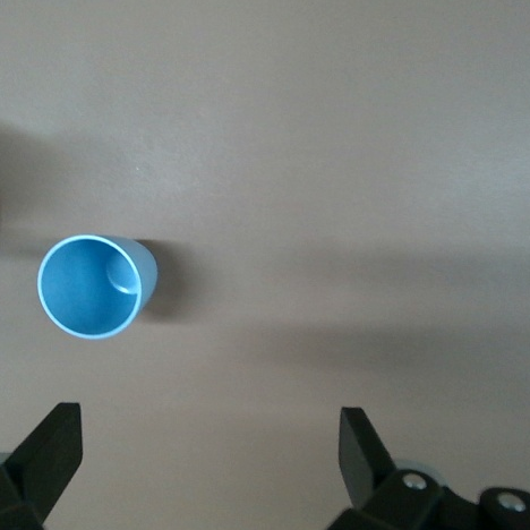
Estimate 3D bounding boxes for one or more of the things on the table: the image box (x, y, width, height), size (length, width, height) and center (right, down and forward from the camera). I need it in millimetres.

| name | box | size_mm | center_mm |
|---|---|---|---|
| blue plastic cup | [37, 234, 120, 106] | [81, 76, 101] | [-129, 12, 370] |

